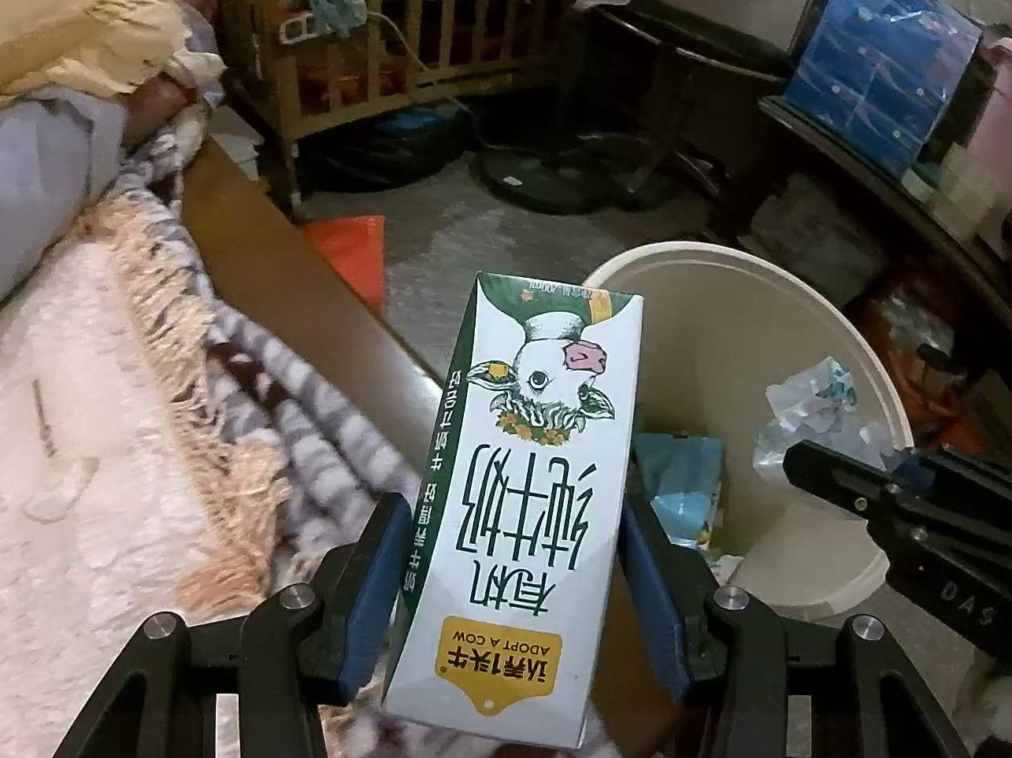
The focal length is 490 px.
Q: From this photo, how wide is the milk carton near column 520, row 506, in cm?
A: The width across the milk carton near column 520, row 506 works out to 4.5 centimetres.
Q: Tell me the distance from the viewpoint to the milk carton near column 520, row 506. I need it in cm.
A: The range from the camera to the milk carton near column 520, row 506 is 10.7 centimetres.
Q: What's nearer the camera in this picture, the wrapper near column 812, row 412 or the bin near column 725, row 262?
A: Between the wrapper near column 812, row 412 and the bin near column 725, row 262, the one that comes first in depth is the wrapper.
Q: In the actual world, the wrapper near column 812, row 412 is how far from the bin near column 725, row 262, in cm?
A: From the wrapper near column 812, row 412 to the bin near column 725, row 262 it is 19.9 centimetres.
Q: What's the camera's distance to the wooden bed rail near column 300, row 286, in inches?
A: The camera sees the wooden bed rail near column 300, row 286 at a depth of 10.3 inches.
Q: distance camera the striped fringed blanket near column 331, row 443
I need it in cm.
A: In camera coordinates, the striped fringed blanket near column 331, row 443 has a depth of 19.1 centimetres.
